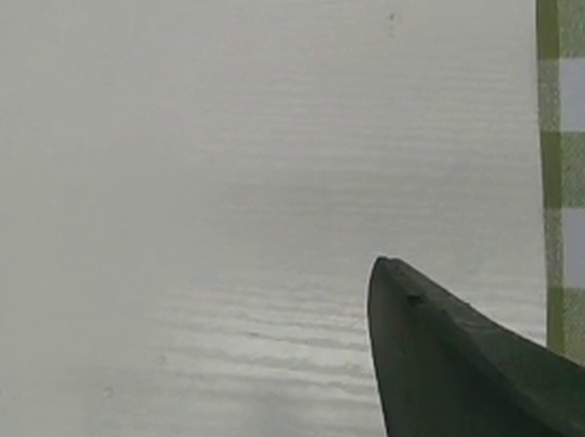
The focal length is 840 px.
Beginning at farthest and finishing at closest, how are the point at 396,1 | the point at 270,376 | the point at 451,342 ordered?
the point at 396,1 → the point at 270,376 → the point at 451,342

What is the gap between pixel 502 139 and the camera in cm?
26.7

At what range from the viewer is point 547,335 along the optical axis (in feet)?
0.82

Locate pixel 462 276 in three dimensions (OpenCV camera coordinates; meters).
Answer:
(0.050, 0.017, 0.259)

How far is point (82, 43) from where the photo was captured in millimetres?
304

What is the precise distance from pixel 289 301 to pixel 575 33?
4.86 inches

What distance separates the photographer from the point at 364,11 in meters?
0.29

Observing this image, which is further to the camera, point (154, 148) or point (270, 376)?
point (154, 148)

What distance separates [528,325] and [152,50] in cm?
15.7

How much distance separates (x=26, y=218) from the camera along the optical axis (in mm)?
291

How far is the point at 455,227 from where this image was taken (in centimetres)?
26.3

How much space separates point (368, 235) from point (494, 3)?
8.8 centimetres

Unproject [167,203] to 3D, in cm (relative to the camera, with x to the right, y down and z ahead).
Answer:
(-4.3, -0.5, 28.2)

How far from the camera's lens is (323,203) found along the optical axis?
0.27m

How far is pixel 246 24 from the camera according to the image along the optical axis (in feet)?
0.96

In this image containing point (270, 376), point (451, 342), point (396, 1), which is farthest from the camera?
point (396, 1)

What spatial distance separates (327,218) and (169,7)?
0.10 metres

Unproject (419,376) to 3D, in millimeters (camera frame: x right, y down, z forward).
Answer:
(17, 21, 115)

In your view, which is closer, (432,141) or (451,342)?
(451,342)

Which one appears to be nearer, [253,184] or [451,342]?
[451,342]

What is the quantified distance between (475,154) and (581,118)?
0.109 ft

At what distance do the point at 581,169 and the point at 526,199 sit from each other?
0.061 ft

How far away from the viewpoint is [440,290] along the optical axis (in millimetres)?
124
